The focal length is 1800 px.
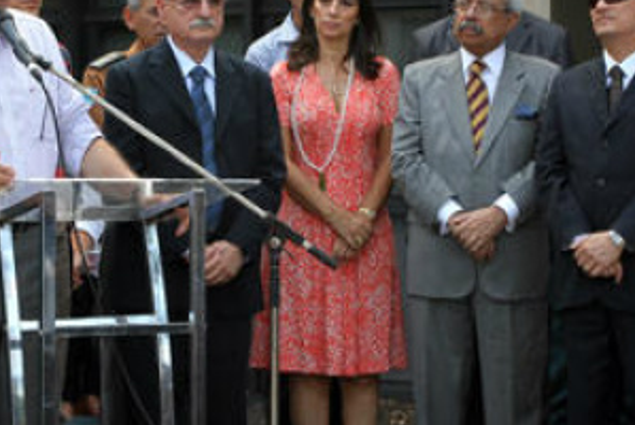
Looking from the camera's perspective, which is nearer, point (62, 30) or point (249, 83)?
point (249, 83)

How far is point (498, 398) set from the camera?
655cm

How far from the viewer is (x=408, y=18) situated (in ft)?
41.2

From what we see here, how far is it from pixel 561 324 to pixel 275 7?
6.74 metres

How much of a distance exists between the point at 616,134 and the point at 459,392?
1.12 meters

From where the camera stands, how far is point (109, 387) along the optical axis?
252 inches

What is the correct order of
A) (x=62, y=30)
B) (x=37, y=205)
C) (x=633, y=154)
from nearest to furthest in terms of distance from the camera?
(x=37, y=205) → (x=633, y=154) → (x=62, y=30)

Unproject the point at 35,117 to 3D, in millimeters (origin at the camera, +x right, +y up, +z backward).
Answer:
(-802, 268, -5086)

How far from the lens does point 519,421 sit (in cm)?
654

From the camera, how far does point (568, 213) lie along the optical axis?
245 inches

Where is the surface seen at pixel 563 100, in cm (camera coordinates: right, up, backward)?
(86, 39, -632)

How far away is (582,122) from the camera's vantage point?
6250mm

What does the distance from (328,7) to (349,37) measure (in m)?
0.17

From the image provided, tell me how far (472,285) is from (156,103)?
4.41 ft

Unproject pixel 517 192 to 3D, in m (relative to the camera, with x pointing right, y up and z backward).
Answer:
(0.71, 0.07, -6.48)

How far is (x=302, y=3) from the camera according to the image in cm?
685

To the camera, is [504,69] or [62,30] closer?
[504,69]

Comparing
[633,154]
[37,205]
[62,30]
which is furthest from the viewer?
[62,30]

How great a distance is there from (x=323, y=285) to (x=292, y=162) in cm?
47

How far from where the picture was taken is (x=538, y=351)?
21.6 ft

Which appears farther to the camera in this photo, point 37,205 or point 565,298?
point 565,298

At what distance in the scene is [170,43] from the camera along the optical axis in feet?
20.5

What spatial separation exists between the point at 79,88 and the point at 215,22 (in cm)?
185
